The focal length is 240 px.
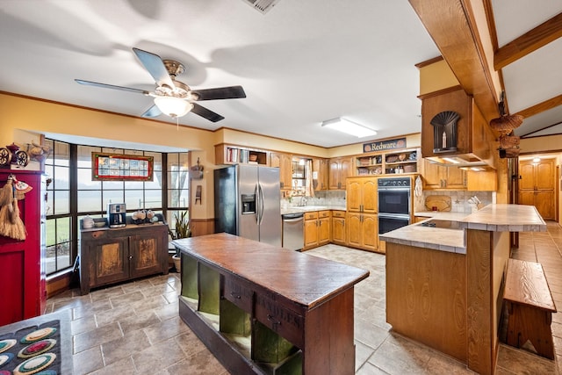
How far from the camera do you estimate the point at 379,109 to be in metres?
3.38

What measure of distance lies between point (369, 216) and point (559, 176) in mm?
7017

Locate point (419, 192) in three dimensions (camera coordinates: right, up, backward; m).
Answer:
(2.73, -0.10, -4.65)

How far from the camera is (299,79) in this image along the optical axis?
2457 millimetres

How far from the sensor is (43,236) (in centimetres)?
246

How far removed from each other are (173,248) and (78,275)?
143 centimetres

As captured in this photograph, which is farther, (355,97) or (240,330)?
(355,97)

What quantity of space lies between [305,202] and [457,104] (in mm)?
4629

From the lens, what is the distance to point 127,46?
5.99 ft

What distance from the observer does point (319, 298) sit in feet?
4.03

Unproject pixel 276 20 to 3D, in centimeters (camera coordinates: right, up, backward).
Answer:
(-3, 112, -158)

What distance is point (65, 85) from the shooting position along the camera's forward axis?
8.30ft

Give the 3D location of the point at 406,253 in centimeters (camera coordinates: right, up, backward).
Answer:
(119, -63, -225)

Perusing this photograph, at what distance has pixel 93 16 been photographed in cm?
152

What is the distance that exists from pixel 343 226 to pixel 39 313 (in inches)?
201

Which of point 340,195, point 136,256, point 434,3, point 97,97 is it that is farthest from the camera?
point 340,195

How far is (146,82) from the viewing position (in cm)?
247

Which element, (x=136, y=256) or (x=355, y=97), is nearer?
(x=355, y=97)

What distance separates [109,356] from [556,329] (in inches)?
165

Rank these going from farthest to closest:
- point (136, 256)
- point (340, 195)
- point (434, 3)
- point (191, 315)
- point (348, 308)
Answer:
point (340, 195)
point (136, 256)
point (191, 315)
point (348, 308)
point (434, 3)

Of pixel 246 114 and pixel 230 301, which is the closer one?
pixel 230 301

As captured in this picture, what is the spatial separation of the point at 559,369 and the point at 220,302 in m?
2.68

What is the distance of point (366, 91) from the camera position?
2.76m
